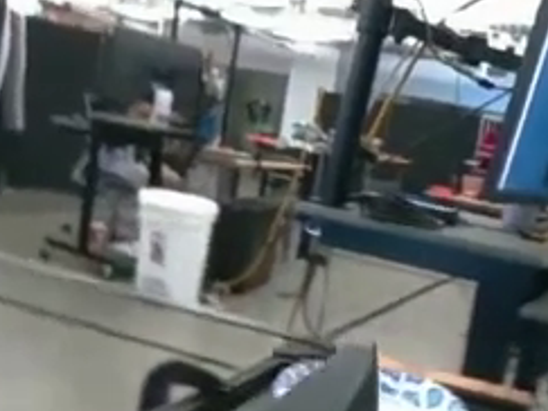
Which is farther from the spot the photo was taken from, the spot at (479, 373) or the spot at (170, 317)? -> spot at (170, 317)
Which is farther from the spot the photo was taken from, the spot at (104, 80) or the spot at (366, 102)? -> spot at (104, 80)
Which is farther from the spot the photo was taken from, the spot at (82, 222) or the spot at (334, 202)? -> spot at (82, 222)
Report the depth value at the spot at (271, 213). (in m) -> 4.93
How far off is the spot at (366, 102) from the spot at (82, 222)? (in m) -> 4.10
